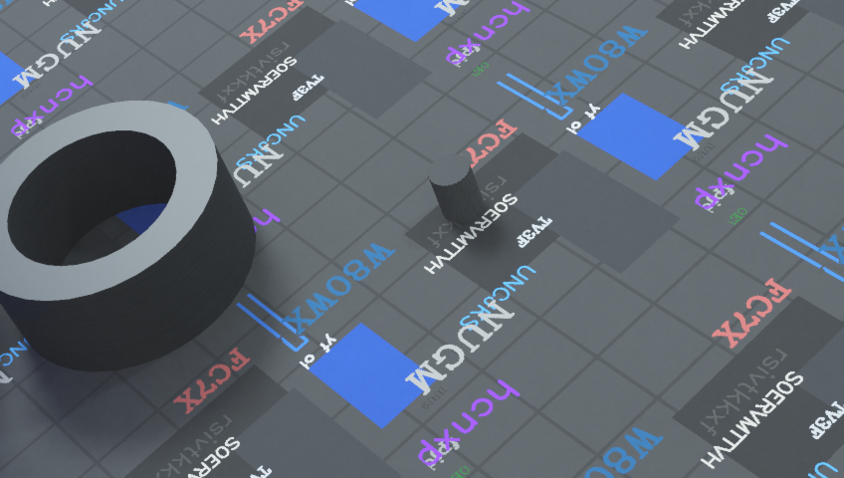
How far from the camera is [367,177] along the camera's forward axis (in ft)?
2.606

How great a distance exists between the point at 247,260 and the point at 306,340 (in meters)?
0.053

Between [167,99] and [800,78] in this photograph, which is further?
[167,99]

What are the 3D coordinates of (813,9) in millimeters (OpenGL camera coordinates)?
(170, 99, -788)

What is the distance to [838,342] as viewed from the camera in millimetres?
670

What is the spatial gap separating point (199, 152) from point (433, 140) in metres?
0.105

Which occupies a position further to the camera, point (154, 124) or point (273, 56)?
point (273, 56)

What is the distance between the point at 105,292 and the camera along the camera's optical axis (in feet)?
2.377

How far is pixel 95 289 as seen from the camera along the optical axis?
725 mm

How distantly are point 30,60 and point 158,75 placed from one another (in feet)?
0.260

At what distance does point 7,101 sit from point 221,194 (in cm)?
19.7

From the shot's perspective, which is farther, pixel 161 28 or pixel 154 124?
pixel 161 28

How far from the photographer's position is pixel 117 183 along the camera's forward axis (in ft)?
2.660

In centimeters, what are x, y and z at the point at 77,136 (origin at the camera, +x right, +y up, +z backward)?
(-15.0, 4.4, -79.0)

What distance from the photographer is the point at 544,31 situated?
826 millimetres

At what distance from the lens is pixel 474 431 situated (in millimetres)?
688

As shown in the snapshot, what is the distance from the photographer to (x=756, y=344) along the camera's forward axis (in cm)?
67.9
